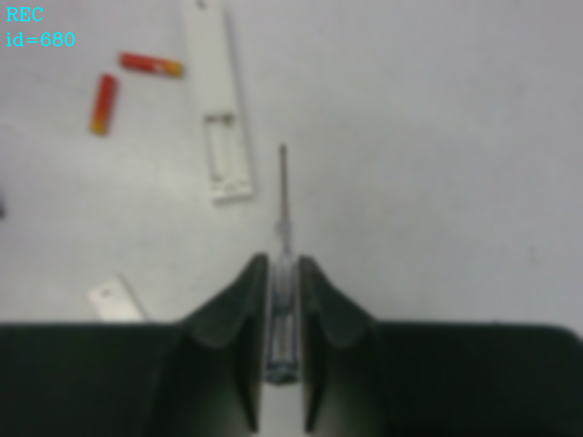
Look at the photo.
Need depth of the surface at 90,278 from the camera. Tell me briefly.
Maybe 25.3 centimetres.

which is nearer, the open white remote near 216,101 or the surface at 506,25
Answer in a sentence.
The open white remote near 216,101 is closer.

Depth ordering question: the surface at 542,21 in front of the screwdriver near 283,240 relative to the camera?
No

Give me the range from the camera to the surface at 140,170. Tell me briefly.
Close to 26.2 centimetres.

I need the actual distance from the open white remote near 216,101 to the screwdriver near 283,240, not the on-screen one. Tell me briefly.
approx 14.3 centimetres

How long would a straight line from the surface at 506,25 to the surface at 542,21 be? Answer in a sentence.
The distance is about 3.5 centimetres.

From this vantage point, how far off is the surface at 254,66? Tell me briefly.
Depth: 27.8 centimetres.

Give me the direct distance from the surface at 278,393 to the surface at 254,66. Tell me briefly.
Straight line: 24.9 centimetres.

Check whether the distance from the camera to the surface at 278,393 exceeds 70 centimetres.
No

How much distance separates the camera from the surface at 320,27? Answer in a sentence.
It's roughly 28.6 centimetres from the lens.

